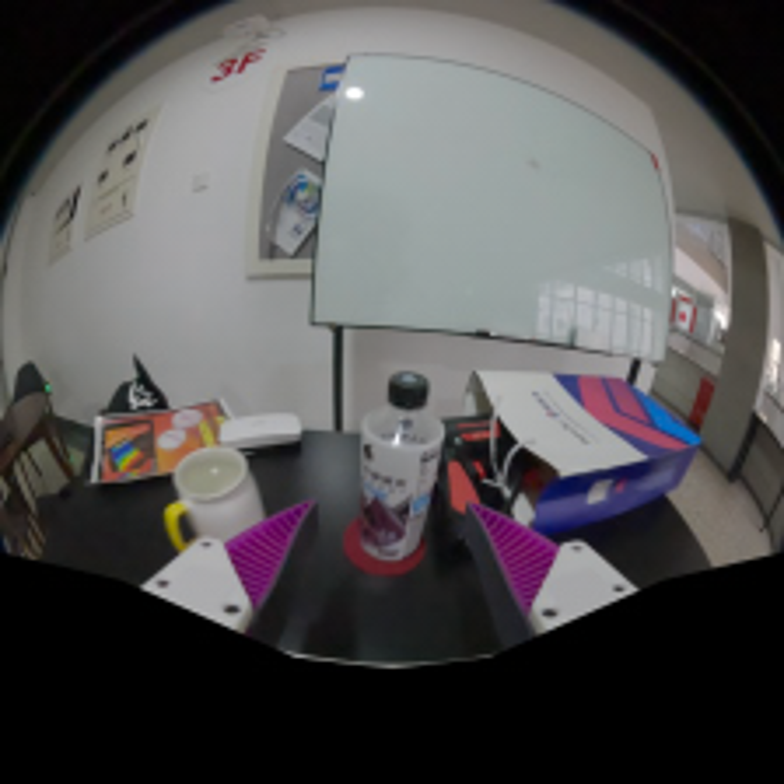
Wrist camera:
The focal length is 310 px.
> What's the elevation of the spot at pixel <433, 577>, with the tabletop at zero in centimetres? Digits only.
0.0
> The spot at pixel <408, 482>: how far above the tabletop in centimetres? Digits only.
11.9
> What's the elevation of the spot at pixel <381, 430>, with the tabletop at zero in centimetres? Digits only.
15.7
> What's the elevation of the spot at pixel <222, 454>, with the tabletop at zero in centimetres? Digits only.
8.0
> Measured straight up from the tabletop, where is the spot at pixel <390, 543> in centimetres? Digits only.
3.6
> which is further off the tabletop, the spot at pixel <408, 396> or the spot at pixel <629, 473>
spot at pixel <408, 396>
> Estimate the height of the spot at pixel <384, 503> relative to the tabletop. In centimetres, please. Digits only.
9.1
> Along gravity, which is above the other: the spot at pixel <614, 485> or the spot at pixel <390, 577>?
spot at pixel <614, 485>
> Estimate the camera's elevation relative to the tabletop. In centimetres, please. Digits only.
27.5
